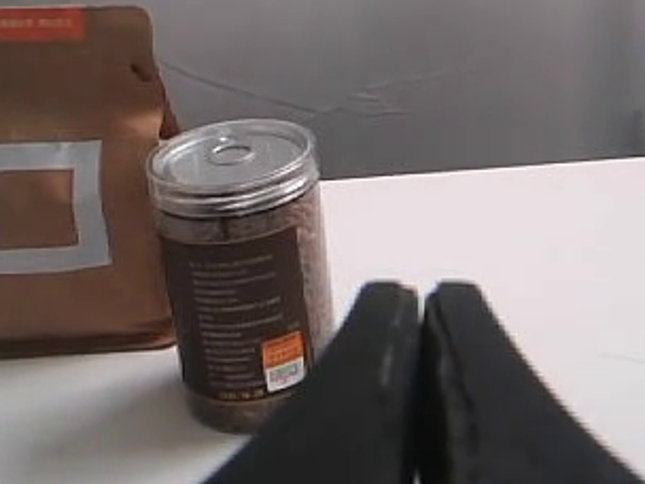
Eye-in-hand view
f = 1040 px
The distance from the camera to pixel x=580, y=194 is 677 millimetres.
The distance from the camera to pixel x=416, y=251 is 630 millimetres.
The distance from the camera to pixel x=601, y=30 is 907 millimetres.
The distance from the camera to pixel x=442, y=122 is 970 millimetres.
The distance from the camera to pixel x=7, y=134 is 536 millimetres.
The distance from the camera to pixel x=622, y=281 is 575 millimetres.
